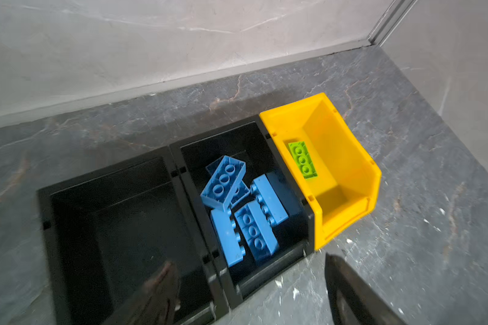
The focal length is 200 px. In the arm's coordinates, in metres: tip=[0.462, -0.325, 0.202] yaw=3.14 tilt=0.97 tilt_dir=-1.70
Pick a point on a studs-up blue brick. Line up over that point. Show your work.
Studs-up blue brick: at (257, 231)
Where the gripper would land: (230, 274)
Offset right in the picture ≈ 0.037 m
Offset up in the picture ≈ 0.046 m
Picture right, in the arm's axes = (cos(yaw), sin(yaw)) = (cos(3.14), sin(3.14)) = (-1.000, 0.002)
Picture up, in the arm's axes = (-sin(yaw), cos(yaw)) = (-0.002, -1.000)
Move = offset right × picture right + offset up × picture up = 0.037 × (-1.000, 0.002) + 0.046 × (-0.002, -1.000) = (-0.037, -0.046) m
Target = tip + move = (0.462, -0.325) + (-0.037, -0.046) = (0.425, -0.371) m
Length of the move = √((-0.037)² + (-0.046)²) = 0.059 m
Lined up before the move (within 0.02 m)? 0.059 ≥ 0.02, so no
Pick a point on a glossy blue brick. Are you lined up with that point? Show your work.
Glossy blue brick: at (245, 192)
Where the gripper would land: (230, 274)
Offset right in the picture ≈ 0.022 m
Offset up in the picture ≈ 0.097 m
Picture right, in the arm's axes = (cos(yaw), sin(yaw)) = (cos(3.14), sin(3.14)) = (-1.000, 0.002)
Picture up, in the arm's axes = (-sin(yaw), cos(yaw)) = (-0.002, -1.000)
Move = offset right × picture right + offset up × picture up = 0.022 × (-1.000, 0.002) + 0.097 × (-0.002, -1.000) = (-0.022, -0.097) m
Target = tip + move = (0.462, -0.325) + (-0.022, -0.097) = (0.440, -0.422) m
Length of the move = √((-0.022)² + (-0.097)²) = 0.099 m
Lined up (within 0.02 m)? 0.099 ≥ 0.02, so no
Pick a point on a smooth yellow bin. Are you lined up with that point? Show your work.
Smooth yellow bin: at (340, 192)
Where the gripper would land: (230, 274)
Offset right in the picture ≈ 0.187 m
Offset up in the picture ≈ 0.112 m
Picture right, in the arm's axes = (cos(yaw), sin(yaw)) = (cos(3.14), sin(3.14)) = (-1.000, 0.002)
Picture up, in the arm's axes = (-sin(yaw), cos(yaw)) = (-0.002, -1.000)
Move = offset right × picture right + offset up × picture up = 0.187 × (-1.000, 0.002) + 0.112 × (-0.002, -1.000) = (-0.187, -0.112) m
Target = tip + move = (0.462, -0.325) + (-0.187, -0.112) = (0.275, -0.437) m
Length of the move = √((-0.187)² + (-0.112)²) = 0.218 m
Lined up (within 0.02 m)? 0.218 ≥ 0.02, so no
